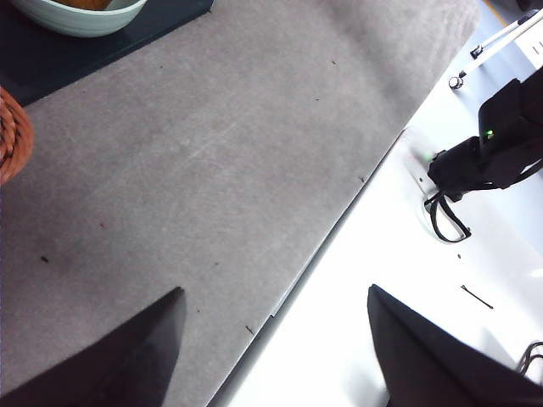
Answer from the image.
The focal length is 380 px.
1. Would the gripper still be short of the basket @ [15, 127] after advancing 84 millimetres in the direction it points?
Yes
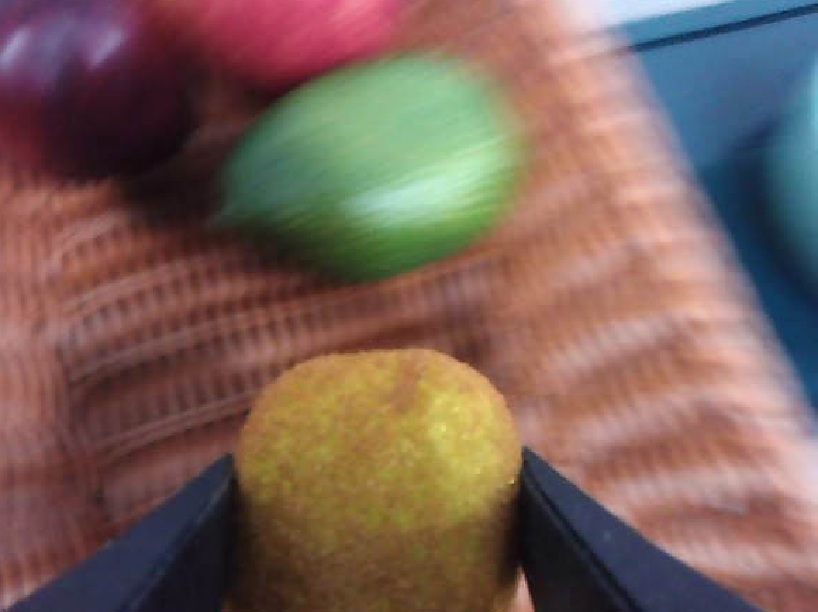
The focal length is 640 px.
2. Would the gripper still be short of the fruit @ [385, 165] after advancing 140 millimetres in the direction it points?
No
